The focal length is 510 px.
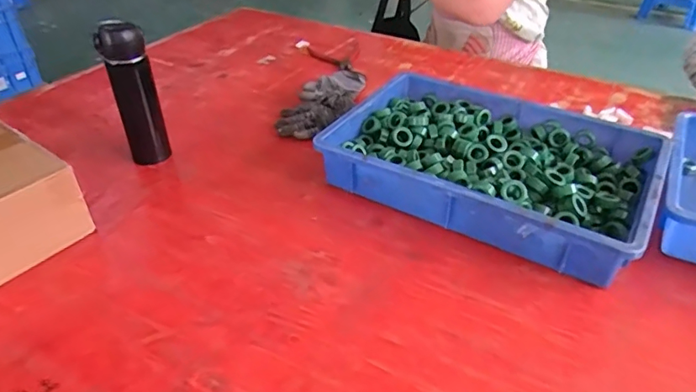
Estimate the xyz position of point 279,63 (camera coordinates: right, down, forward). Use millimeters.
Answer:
(-152, -294, 1126)

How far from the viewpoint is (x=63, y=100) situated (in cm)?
96.6

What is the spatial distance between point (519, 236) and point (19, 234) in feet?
1.95

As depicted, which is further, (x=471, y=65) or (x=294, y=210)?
(x=471, y=65)

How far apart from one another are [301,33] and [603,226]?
860mm

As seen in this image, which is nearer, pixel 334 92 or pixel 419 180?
pixel 419 180

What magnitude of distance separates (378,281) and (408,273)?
3.9cm

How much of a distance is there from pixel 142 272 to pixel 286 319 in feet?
0.65

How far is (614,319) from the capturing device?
0.56m

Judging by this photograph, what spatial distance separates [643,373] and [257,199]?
51.5 centimetres

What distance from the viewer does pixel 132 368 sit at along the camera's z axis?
50.8cm

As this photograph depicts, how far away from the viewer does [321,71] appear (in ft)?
3.62

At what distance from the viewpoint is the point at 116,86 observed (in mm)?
735

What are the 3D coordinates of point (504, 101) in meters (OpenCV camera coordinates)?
(0.266, -0.161, 0.862)

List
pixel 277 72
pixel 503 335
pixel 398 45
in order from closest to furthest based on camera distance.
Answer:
pixel 503 335
pixel 277 72
pixel 398 45

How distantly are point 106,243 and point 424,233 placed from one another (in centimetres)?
41.7

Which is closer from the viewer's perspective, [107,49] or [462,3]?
[107,49]

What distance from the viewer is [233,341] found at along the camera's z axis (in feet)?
1.76

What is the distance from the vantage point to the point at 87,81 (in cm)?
104.3

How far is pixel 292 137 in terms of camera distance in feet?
2.85

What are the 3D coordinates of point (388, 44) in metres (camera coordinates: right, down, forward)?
(0.096, -0.358, 1.196)

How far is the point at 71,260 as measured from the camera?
25.07 inches

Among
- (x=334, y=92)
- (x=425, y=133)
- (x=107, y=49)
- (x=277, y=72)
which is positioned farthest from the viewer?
(x=277, y=72)
